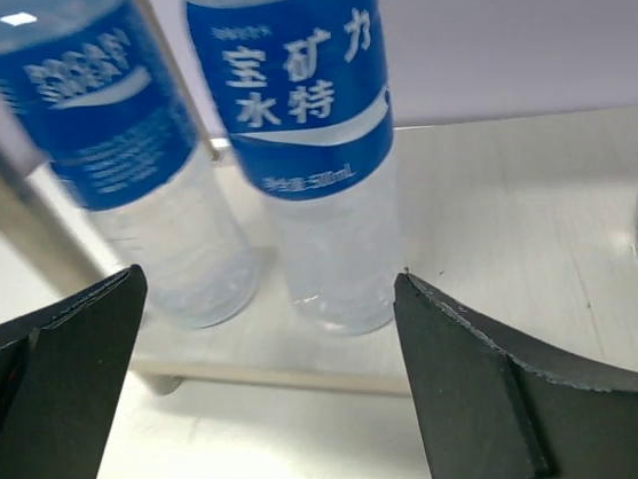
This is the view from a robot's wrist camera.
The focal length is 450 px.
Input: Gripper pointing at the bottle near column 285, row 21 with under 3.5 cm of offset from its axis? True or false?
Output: false
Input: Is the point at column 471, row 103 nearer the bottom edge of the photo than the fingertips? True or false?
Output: false
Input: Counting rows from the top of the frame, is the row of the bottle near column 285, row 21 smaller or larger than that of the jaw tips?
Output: smaller
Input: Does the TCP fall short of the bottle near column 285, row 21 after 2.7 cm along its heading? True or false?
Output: true
